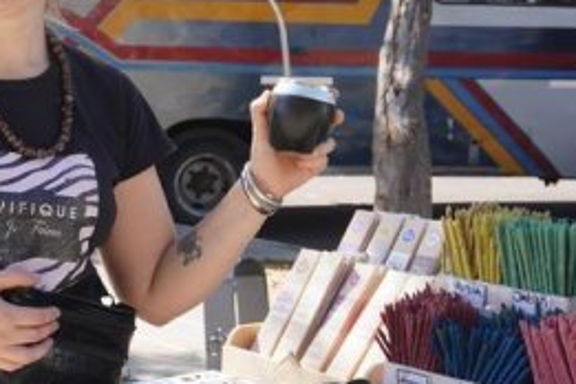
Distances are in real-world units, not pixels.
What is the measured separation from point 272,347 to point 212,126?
7496 mm

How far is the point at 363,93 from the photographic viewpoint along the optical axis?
1070 cm

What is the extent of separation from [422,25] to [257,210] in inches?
206

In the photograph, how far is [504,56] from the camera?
1084cm

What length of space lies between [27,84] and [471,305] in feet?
3.41

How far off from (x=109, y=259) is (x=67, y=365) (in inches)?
16.9

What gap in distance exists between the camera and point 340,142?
10831mm

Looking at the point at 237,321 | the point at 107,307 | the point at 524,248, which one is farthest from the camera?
the point at 237,321

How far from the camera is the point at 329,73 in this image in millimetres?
10575

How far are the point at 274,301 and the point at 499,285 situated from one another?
2.11 feet

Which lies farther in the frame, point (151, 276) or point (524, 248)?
point (524, 248)

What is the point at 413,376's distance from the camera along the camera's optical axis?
2635mm

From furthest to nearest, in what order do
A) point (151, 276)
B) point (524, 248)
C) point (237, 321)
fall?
1. point (237, 321)
2. point (524, 248)
3. point (151, 276)

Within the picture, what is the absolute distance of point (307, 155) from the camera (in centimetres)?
218

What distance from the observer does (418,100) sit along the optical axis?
7.38m

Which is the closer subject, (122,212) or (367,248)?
(122,212)

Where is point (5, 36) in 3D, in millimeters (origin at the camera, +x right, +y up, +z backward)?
(-412, 227, -2039)

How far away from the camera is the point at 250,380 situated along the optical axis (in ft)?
10.4

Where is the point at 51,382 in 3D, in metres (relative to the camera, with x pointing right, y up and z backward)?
(-0.32, -0.25, -1.87)

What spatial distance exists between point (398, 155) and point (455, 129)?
3.54 metres

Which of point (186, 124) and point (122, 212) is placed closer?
point (122, 212)

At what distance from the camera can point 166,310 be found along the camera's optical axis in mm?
2295

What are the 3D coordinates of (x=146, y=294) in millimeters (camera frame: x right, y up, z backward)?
(-230, -167, -2291)
